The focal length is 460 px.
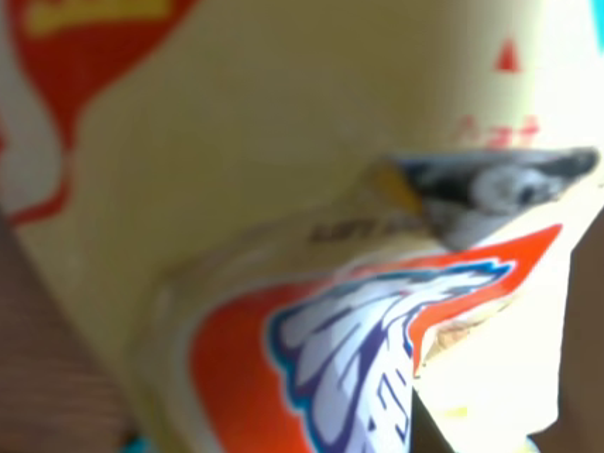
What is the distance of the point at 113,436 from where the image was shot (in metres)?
0.436

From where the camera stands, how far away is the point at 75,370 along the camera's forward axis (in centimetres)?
45.0

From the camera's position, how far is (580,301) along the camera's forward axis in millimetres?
887

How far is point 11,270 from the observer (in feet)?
1.535

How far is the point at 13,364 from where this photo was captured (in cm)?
42.6

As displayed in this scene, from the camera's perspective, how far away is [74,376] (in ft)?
1.466

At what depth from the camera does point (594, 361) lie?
83.3 centimetres

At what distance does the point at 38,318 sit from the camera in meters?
0.457
